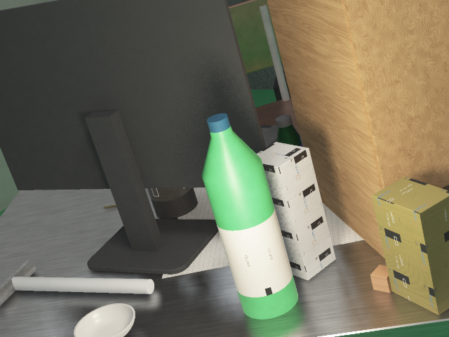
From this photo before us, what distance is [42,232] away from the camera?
5.525ft

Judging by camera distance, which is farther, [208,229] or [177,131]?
[208,229]

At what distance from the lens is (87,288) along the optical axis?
1.385 metres

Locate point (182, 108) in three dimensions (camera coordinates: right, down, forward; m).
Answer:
(-0.069, -0.097, 1.298)

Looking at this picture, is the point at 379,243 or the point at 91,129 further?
the point at 91,129

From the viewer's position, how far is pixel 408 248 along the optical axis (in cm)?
108.1

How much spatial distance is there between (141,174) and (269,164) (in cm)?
30.8

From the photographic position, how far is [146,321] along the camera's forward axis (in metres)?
1.268

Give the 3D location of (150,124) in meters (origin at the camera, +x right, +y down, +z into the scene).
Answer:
(-0.124, -0.074, 1.344)

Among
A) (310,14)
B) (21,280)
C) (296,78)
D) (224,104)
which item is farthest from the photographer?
(21,280)

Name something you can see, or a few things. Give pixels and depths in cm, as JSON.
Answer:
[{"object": "box", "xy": [416, 241], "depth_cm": 105.9}, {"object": "hammer", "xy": [70, 283], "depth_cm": 140.1}]

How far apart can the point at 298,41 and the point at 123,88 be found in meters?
0.300

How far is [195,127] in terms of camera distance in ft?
4.278

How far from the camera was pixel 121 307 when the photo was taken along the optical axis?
4.225 feet

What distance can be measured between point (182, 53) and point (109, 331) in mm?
453

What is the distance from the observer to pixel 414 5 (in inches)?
42.12

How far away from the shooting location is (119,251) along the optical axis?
1.486 metres

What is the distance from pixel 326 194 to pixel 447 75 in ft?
1.238
